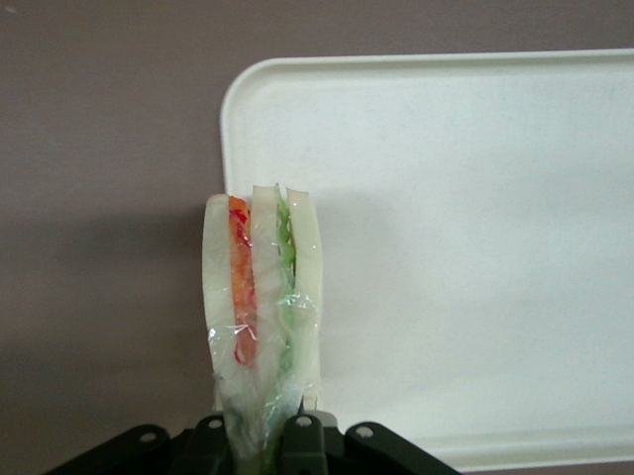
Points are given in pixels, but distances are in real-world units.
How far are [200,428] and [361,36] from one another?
21.8cm

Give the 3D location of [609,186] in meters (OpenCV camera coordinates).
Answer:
(0.186, -0.036, 0.245)

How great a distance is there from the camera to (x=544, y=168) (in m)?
0.24

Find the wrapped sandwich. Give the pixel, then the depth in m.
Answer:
(264, 297), 0.134 m

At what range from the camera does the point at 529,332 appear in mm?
257

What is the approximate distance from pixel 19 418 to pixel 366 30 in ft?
1.07

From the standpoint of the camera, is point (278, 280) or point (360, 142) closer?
point (278, 280)

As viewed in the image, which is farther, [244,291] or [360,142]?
[360,142]

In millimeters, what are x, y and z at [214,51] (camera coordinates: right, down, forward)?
(-61, -111, 222)

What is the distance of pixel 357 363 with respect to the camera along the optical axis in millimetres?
253

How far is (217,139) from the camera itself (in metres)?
0.23

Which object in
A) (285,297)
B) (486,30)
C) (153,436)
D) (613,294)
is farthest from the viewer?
(613,294)

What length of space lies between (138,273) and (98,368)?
0.228 feet

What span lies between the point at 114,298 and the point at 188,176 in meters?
0.09

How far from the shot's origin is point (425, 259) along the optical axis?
0.24m

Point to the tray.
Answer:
[475, 219]

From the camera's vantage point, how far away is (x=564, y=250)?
25.0 centimetres

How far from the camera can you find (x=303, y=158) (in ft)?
0.76

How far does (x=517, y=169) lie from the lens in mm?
240
